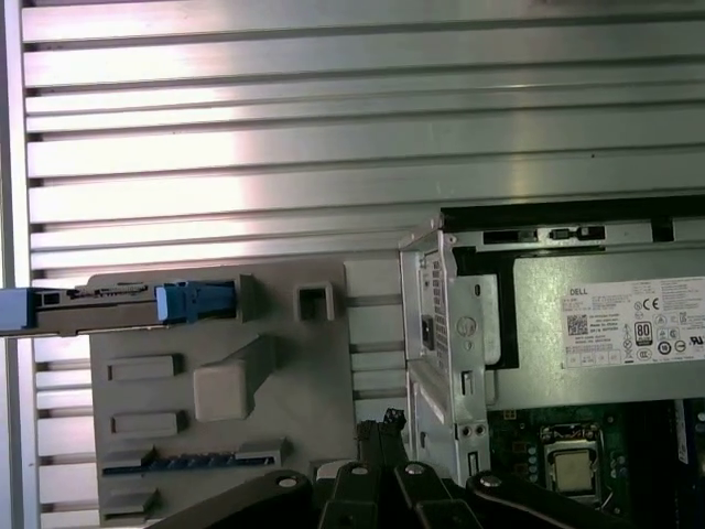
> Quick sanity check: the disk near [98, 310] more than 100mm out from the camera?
yes
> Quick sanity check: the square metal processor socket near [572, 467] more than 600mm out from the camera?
no
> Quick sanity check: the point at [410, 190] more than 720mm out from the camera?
no
